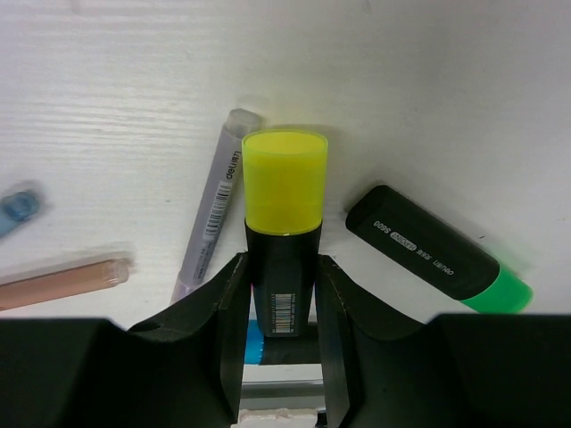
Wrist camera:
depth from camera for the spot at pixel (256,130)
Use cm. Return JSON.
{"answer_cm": 11.9}
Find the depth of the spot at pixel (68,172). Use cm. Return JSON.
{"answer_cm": 12.5}
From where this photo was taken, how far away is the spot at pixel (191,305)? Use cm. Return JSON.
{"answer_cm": 8.7}
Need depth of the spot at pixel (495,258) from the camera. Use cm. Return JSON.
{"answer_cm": 16.9}
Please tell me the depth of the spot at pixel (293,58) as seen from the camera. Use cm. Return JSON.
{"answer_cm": 10.5}
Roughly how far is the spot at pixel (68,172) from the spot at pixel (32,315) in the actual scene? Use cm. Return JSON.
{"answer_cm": 9.6}
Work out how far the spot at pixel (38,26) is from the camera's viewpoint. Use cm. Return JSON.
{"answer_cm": 9.6}
